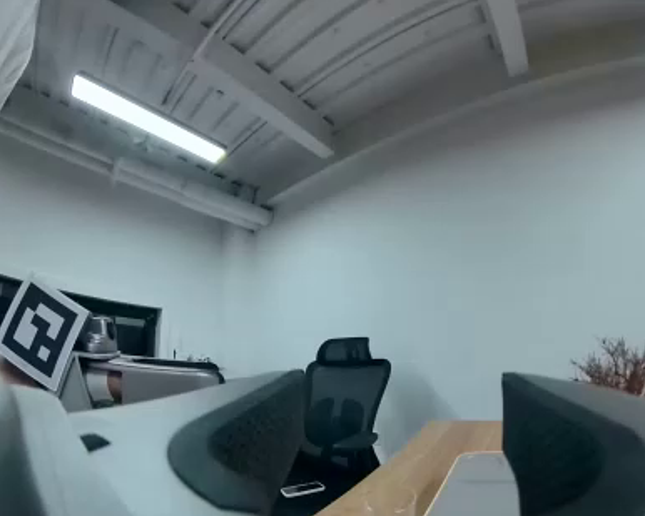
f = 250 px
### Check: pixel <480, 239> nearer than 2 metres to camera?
yes

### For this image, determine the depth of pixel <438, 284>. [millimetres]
1376 millimetres

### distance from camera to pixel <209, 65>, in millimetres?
1412 millimetres

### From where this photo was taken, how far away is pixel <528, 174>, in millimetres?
1062 millimetres

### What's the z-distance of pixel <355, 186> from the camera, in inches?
81.7 inches

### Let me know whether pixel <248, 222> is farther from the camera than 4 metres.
no

